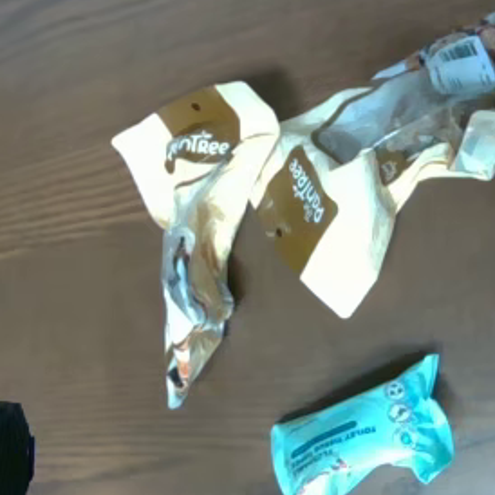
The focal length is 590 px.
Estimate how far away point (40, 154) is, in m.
0.527
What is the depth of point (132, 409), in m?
0.447
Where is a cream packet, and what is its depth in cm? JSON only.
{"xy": [450, 109], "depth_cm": 35.8}
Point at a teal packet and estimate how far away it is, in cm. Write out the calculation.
Position in the image: (385, 427)
Endpoints: (282, 492), (445, 418)
Apparent size = √((445 − 282)² + (492 − 418)²) = 179 px
Physical size ≈ 10.9 cm
Distance from the camera = focal length × physical size / apparent size = 590 × 10.9 / 179 = 35.9 cm
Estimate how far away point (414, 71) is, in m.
0.411
